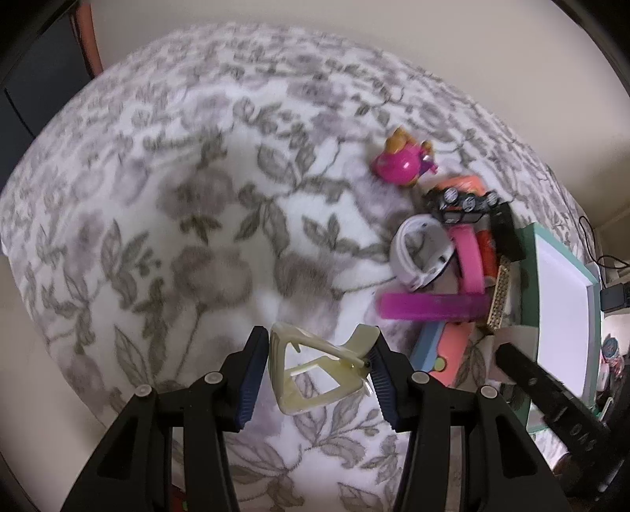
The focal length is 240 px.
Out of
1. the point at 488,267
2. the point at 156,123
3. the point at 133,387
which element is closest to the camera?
the point at 133,387

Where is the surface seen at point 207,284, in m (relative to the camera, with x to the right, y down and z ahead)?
(-0.073, 0.010, 0.154)

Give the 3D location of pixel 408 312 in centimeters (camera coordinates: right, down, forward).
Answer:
(6.4, 2.8, 15.2)

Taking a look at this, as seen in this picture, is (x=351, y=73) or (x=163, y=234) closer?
(x=163, y=234)

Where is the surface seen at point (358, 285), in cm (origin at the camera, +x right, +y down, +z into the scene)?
(3.1, 1.1, 16.9)

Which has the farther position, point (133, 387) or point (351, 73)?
point (351, 73)

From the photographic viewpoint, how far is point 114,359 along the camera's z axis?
126 mm

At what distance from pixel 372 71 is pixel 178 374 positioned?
444 mm

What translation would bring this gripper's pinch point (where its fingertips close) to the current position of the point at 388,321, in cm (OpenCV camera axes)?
(5.3, 0.2, 3.3)

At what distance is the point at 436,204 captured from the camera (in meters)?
0.158

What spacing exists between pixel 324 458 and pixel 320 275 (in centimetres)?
13.0

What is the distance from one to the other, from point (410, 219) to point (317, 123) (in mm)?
136

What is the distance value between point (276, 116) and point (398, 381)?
0.249 meters

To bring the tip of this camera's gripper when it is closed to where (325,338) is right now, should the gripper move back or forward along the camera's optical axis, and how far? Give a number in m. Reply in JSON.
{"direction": "forward", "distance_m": 0.024}

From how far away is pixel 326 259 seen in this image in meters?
0.171

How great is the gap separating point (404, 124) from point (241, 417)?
302 mm

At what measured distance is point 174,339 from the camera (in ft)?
0.459

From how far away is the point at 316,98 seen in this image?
227 millimetres

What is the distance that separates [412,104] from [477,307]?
277mm

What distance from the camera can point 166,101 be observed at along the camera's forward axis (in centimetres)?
20.7

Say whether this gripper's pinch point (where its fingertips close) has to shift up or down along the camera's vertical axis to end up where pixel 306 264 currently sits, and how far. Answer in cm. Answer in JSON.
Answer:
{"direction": "up", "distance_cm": 3.9}

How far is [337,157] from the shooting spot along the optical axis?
0.661 ft

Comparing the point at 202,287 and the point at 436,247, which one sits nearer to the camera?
the point at 202,287

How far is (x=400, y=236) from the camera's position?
6.59 inches

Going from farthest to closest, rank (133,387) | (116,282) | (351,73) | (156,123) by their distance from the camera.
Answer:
(351,73), (156,123), (116,282), (133,387)

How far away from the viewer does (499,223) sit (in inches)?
6.79

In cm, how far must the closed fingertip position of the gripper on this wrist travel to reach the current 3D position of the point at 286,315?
3.2
